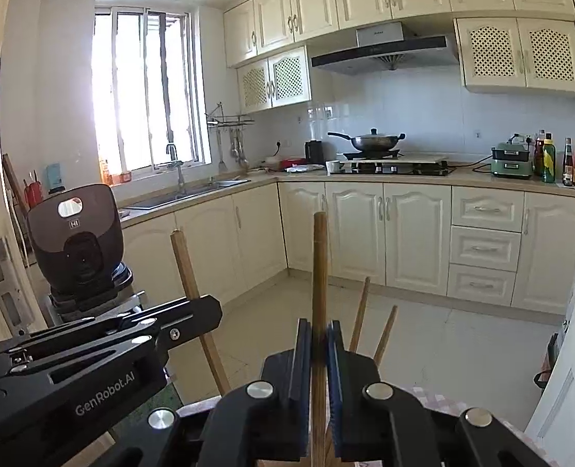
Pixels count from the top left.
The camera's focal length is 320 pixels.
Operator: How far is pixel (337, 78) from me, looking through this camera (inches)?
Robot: 89.3 in
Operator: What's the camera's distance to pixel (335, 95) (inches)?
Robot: 91.5 in
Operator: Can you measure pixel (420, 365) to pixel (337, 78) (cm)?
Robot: 208.4 cm
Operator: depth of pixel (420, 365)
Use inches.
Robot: 50.5 in
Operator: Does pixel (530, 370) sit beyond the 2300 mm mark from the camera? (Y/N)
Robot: N
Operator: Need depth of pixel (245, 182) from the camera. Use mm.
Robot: 2072 mm
